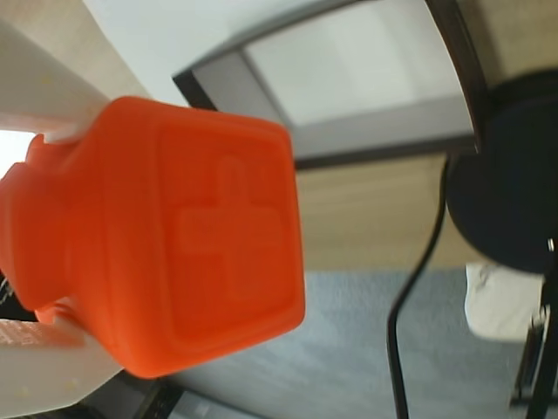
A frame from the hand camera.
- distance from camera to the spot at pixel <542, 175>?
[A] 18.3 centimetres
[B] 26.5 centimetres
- [A] 18.3 centimetres
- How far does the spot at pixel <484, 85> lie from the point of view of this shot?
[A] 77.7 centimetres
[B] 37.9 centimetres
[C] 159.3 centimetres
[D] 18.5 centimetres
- [D] 18.5 centimetres
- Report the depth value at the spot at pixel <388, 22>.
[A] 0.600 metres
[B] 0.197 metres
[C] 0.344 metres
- [B] 0.197 metres
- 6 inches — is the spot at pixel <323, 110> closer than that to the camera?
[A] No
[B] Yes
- [A] No
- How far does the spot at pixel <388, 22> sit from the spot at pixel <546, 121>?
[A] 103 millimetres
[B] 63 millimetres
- [A] 103 millimetres
